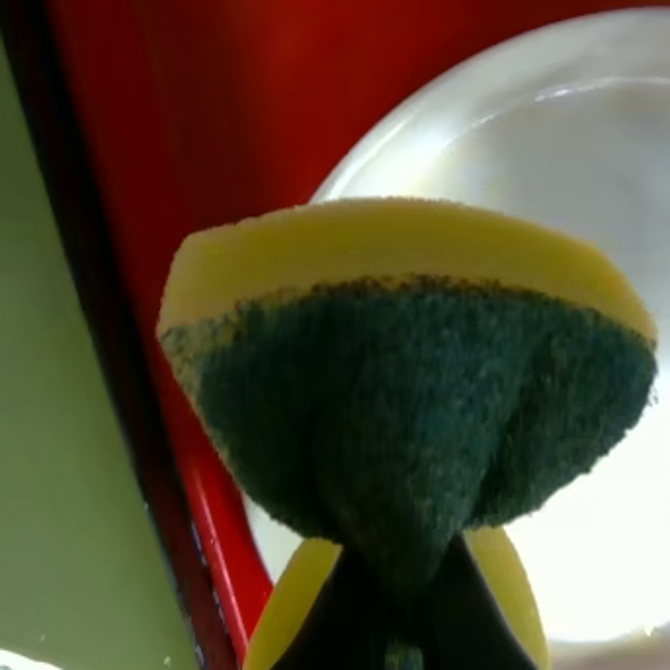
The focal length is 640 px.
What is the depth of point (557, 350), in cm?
7.1
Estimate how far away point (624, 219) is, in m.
0.157
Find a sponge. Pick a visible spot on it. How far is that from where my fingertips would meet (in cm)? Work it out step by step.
Where the fingertips would meet: pixel (405, 544), depth ≈ 9.5 cm
Sponge: pixel (407, 338), depth ≈ 6.7 cm
Forward = object depth - fingertip depth = 6.7 - 9.5 = -2.8 cm
Right of the fingertips ≈ 0.0 cm
Down from the fingertips ≈ -3.2 cm
Total distance = √(forward² + right² + down²) = √((-2.8)² + 0.0² + (-3.2)²) = 4.3 cm
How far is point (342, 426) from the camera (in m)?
0.070
